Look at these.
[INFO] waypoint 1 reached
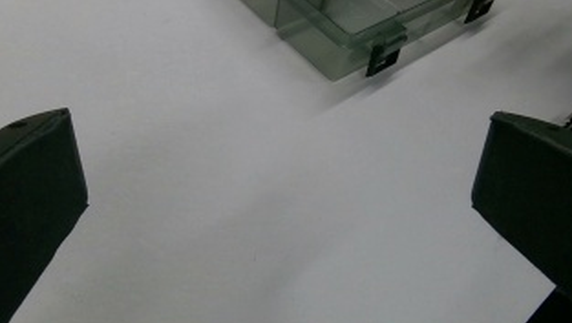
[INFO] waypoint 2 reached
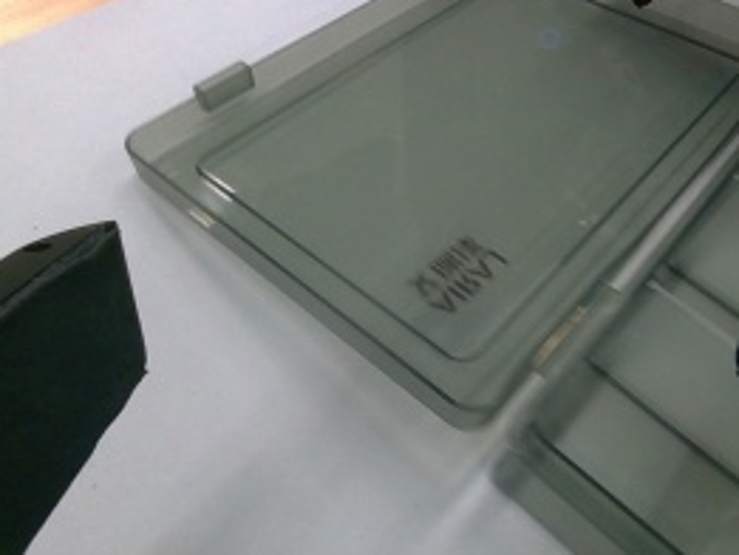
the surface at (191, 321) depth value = 17.2 centimetres
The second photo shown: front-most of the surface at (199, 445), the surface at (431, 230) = the surface at (199, 445)
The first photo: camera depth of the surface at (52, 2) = 26.8 centimetres
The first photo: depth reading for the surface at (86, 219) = 18.7 centimetres
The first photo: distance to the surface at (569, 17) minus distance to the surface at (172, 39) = 10.1 centimetres
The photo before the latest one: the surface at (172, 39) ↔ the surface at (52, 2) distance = 9.2 centimetres
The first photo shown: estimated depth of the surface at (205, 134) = 22.8 centimetres
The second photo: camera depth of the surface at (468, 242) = 19.1 centimetres
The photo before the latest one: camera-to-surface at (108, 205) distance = 19.3 centimetres
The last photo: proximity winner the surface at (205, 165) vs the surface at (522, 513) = the surface at (522, 513)
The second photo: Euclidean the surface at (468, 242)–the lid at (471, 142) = 4.3 centimetres
